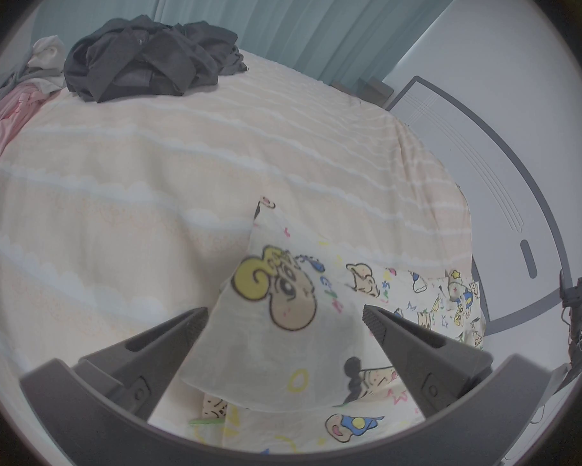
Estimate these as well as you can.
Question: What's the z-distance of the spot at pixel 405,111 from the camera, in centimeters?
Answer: 81.5 cm.

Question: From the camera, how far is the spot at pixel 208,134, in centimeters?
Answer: 16.0 cm.

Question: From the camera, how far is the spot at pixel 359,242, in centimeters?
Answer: 18.3 cm.

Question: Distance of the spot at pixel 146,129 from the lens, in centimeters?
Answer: 12.3 cm.

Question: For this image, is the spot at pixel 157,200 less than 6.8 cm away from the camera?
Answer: No.

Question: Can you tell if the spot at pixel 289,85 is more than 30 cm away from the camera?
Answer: Yes.

